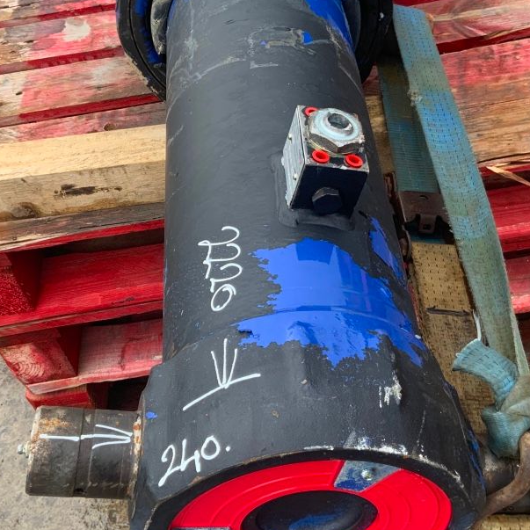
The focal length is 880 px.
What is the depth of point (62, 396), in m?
1.41
